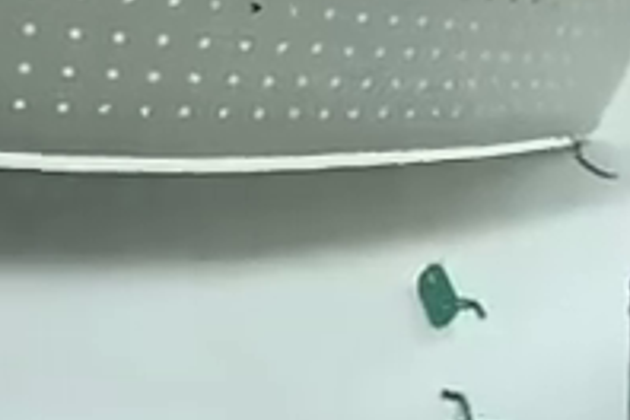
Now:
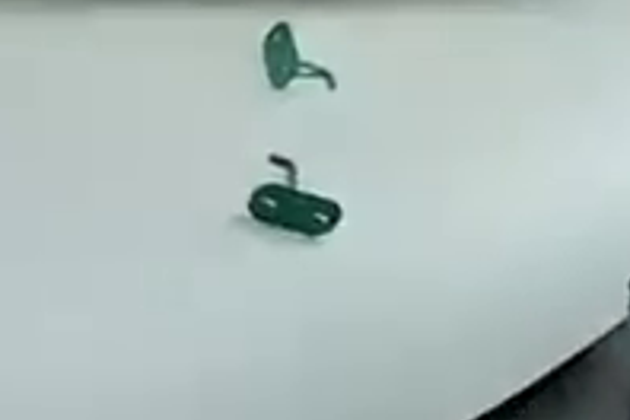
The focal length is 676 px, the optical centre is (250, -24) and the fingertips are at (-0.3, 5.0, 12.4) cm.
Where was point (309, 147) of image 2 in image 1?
[474, 378]
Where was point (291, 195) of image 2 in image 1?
out of view
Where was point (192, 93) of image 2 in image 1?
[352, 342]
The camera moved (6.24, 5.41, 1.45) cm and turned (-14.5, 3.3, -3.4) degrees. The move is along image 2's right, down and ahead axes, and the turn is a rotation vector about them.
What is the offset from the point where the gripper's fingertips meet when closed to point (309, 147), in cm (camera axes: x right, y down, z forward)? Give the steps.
Match in image 1: (474, 378)
Lens distortion: too large to triangulate
Depth by eye ~ 36.0 cm
Right of the camera ~ 3.3 cm
Down from the camera ~ 9.4 cm
From the fingertips = (right, down, depth) - fingertips = (3.3, 9.4, 36.0) - (-0.3, 5.0, 12.4) = (3.6, 4.4, 23.6) cm
Between the fingers? no
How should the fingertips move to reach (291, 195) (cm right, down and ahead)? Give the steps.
Match in image 1: out of view, so can't triangulate
Depth by eye ~ 30.3 cm
Right of the camera ~ 1.9 cm
Down from the camera ~ 10.2 cm
From the fingertips = (right, down, depth) - fingertips = (1.9, 10.2, 30.3) - (-0.3, 5.0, 12.4) = (2.2, 5.2, 17.9) cm
Between the fingers? no
